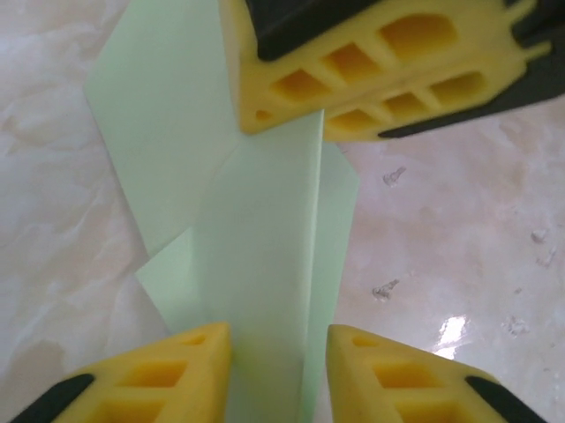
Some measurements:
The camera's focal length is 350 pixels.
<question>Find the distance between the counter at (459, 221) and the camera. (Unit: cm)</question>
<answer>15.5 cm</answer>
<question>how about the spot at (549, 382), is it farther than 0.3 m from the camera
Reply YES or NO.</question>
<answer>NO</answer>
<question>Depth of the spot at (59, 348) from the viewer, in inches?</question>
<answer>4.6 in</answer>
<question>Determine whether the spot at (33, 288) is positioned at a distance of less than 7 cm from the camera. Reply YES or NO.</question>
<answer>NO</answer>
